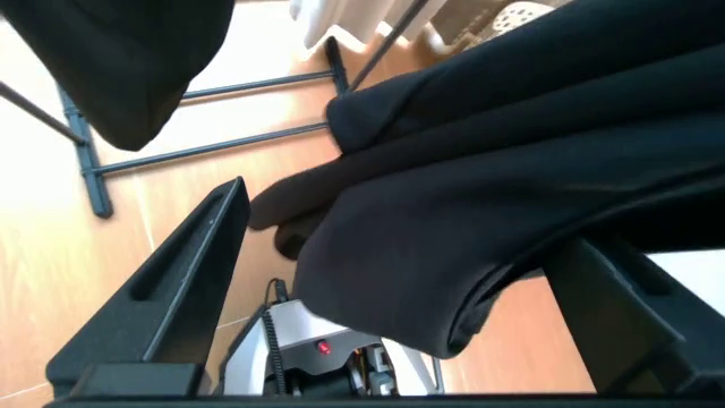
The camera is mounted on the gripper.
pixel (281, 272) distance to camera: 112.0 cm
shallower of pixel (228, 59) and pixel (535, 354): Pixel (228, 59)
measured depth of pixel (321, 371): 87.9 cm
